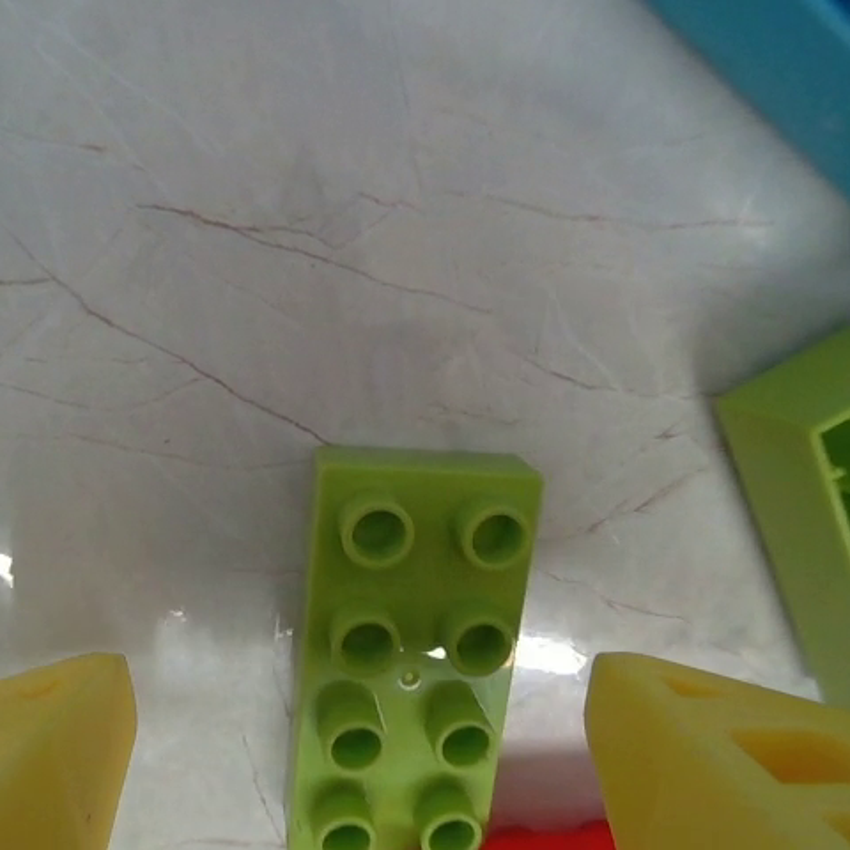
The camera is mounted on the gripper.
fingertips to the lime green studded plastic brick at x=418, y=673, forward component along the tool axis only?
about 7 mm
